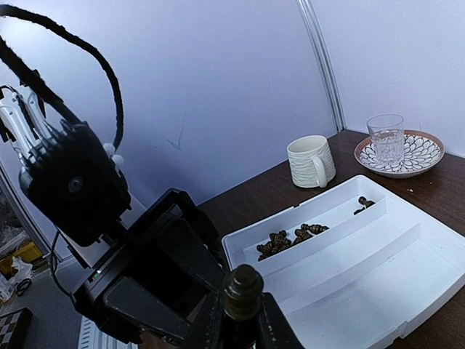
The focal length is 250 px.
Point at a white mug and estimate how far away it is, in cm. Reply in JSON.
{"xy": [309, 153], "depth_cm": 47.6}
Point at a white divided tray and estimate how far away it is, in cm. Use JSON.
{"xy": [360, 283], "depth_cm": 26.4}
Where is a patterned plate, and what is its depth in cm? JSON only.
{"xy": [423, 150], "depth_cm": 43.9}
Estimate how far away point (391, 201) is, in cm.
33.0
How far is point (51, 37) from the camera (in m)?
0.434
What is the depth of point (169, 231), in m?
0.127
